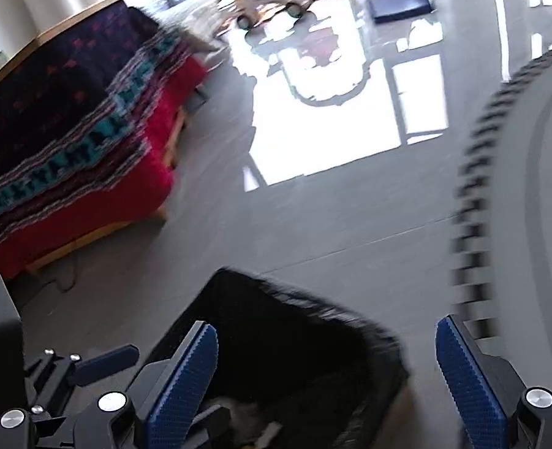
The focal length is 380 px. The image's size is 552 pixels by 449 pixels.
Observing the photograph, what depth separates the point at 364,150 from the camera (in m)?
1.010

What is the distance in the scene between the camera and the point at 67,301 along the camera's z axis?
105.7 centimetres

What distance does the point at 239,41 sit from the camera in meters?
2.318

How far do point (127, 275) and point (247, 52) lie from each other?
1.582 metres

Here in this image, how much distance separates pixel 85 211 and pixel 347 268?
75.8 centimetres

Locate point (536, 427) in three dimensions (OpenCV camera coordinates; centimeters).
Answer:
(5.3, 4.3, 5.6)

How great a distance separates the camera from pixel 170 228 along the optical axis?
3.604 ft

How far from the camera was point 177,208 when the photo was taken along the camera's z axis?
1158 mm

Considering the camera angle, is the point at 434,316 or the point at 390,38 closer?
the point at 434,316

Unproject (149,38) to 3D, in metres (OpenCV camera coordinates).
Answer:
(-0.511, -0.709, 1.272)

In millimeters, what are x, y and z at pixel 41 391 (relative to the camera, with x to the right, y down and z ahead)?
(-161, 108, 198)

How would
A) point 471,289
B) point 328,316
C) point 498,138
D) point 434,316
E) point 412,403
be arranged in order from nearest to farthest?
point 471,289
point 498,138
point 328,316
point 412,403
point 434,316

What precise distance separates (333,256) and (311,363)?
0.895 ft

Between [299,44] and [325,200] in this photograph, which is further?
[299,44]

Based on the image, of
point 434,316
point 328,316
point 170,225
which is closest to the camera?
point 328,316

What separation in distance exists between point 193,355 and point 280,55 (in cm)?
195.6

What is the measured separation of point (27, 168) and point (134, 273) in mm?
445

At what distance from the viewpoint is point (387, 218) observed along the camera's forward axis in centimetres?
81.2

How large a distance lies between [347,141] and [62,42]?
85.4 centimetres

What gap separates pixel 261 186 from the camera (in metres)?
1.067

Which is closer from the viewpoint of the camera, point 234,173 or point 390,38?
point 234,173

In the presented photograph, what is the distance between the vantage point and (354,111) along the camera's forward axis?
1176mm

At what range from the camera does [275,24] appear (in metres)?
2.334
